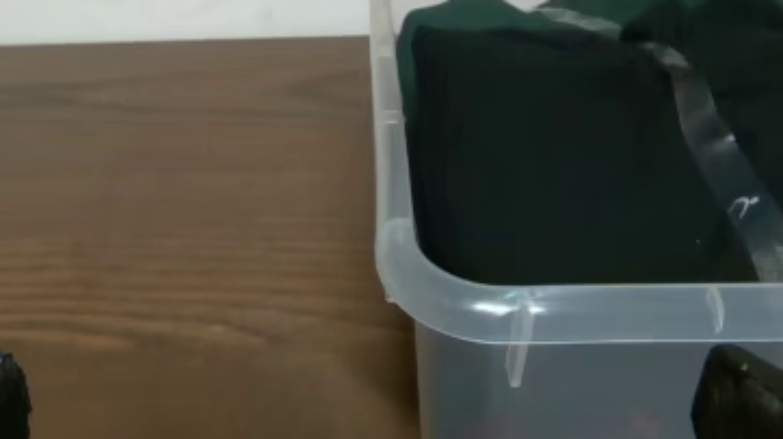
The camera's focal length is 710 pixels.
Hey, is the bin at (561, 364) within 4 cm of your fingertips right now? (yes/no) -> No
